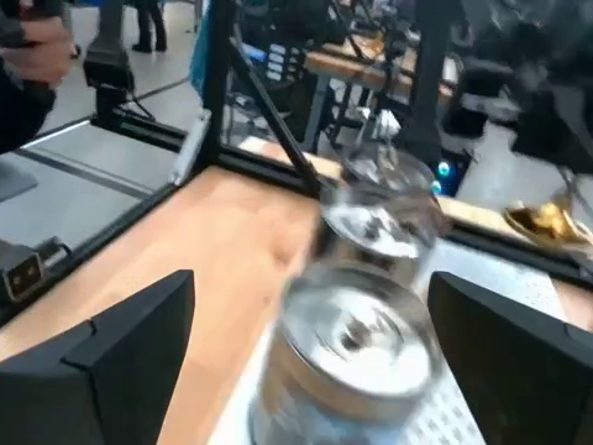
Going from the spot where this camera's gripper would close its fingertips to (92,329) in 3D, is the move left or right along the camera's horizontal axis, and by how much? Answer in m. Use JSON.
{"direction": "left", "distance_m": 0.042}

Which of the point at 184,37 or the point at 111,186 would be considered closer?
the point at 111,186

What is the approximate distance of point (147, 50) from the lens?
4.246 meters

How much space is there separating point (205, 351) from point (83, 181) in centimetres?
195.7

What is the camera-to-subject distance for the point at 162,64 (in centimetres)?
396.5

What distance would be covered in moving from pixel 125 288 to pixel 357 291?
0.375m

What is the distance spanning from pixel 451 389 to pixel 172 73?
4077mm

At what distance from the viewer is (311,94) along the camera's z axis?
6.746 ft

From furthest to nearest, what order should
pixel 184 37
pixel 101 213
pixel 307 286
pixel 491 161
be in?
pixel 184 37, pixel 491 161, pixel 101 213, pixel 307 286

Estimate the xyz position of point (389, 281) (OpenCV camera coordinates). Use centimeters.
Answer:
(4.6, 2.9, 20.3)

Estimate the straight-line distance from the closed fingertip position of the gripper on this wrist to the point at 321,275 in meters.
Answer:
0.091

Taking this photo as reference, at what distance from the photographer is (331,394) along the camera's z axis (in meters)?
0.153

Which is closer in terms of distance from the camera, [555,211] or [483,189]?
[555,211]

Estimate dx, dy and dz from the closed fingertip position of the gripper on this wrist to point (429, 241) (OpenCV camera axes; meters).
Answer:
(0.074, -0.007, 0.136)

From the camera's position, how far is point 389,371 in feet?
0.523

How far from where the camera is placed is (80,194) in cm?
196.5

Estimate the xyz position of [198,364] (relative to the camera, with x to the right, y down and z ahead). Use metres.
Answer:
(-0.103, 0.148, 0.416)

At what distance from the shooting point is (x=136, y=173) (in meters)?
2.236

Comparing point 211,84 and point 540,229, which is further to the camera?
point 211,84

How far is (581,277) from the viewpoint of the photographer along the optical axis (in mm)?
679

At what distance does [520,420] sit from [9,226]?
2050mm

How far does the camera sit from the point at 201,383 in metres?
0.399

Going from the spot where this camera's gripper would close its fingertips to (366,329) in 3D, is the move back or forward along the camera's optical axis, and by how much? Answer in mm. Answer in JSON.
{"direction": "forward", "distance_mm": 66}

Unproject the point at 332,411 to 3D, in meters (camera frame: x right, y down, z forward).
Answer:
(0.014, 0.073, 0.155)

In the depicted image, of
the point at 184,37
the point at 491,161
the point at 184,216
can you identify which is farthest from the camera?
the point at 184,37
